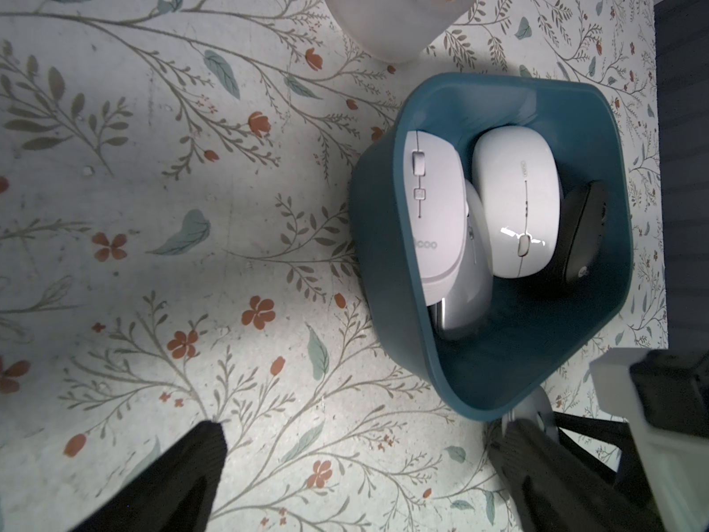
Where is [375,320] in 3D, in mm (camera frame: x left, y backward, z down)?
(-13, -177, 30)

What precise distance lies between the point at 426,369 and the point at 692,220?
67.1 centimetres

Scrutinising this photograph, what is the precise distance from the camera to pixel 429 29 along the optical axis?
180mm

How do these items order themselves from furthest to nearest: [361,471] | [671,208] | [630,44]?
[671,208]
[630,44]
[361,471]

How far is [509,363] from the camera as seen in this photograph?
19.2cm

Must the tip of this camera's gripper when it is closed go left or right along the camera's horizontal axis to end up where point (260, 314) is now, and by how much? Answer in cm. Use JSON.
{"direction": "left", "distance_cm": 5.1}

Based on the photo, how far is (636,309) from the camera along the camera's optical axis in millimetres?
419

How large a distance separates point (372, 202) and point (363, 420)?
0.13m

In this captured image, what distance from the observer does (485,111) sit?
19.1 centimetres

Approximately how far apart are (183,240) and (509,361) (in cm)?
20.1

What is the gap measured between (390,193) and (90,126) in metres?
0.13

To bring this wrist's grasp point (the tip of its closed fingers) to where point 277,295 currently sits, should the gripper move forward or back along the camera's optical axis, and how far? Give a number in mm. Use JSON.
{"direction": "forward", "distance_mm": 67}

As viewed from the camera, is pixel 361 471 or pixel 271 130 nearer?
pixel 271 130

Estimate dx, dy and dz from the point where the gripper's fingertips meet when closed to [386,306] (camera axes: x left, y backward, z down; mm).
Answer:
(-15, -60, -31)

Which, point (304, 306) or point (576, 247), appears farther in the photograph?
point (576, 247)

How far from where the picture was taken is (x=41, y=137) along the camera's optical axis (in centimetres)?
11.7

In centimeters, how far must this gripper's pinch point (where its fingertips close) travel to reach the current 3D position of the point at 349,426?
9.7

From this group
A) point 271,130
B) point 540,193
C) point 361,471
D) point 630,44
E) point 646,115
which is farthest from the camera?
point 646,115

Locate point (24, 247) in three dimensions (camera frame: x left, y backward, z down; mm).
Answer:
(124, -114, -7)

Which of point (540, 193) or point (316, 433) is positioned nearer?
point (316, 433)

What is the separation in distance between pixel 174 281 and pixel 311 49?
0.14m

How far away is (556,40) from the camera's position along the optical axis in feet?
1.04

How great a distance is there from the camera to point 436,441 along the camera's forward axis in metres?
0.22

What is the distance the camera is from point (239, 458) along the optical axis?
5.95 inches

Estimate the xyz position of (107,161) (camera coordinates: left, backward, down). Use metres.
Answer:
(0.104, -0.127, -0.041)

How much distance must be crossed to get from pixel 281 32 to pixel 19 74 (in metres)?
0.11

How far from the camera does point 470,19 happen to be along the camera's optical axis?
24.7cm
